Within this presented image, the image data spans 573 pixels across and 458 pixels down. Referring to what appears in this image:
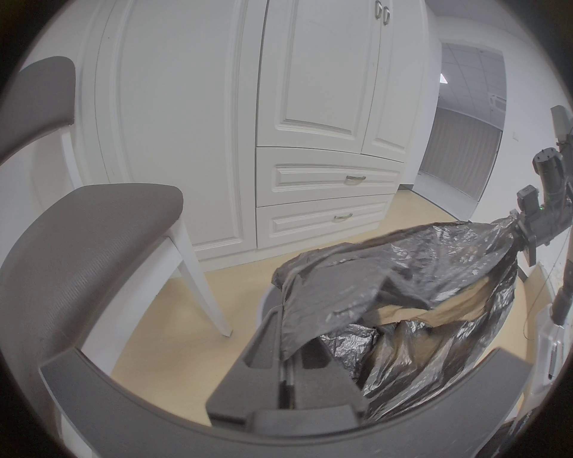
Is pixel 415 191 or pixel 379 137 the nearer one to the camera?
pixel 379 137

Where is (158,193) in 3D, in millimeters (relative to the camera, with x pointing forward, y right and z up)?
(137, -141, 39)

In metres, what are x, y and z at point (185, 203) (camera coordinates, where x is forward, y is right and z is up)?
(0.379, -0.280, 0.071)

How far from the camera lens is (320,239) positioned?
2.395 ft

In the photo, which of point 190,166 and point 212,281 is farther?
point 212,281

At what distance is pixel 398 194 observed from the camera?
63.49 inches

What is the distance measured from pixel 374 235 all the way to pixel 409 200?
1.171 m

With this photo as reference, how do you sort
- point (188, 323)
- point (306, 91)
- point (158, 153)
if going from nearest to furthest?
point (158, 153) < point (306, 91) < point (188, 323)

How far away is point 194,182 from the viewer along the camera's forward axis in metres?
0.358

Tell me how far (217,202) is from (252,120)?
0.801ft

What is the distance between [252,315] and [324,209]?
0.471 meters

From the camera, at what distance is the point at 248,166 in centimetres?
39.5

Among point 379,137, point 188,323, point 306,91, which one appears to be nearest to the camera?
point 306,91

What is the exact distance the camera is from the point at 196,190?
373 mm

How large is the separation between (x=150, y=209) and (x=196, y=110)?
30.0cm

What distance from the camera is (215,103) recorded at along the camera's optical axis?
270mm

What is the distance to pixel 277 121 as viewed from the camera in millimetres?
353

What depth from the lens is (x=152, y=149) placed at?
10.38 inches

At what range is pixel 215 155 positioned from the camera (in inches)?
13.50

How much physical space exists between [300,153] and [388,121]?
0.431 m

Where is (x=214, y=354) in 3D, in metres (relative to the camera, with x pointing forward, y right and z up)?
(0.335, -0.201, -0.354)

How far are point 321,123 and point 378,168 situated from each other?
1.208 feet

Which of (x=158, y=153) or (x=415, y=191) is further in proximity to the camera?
(x=415, y=191)
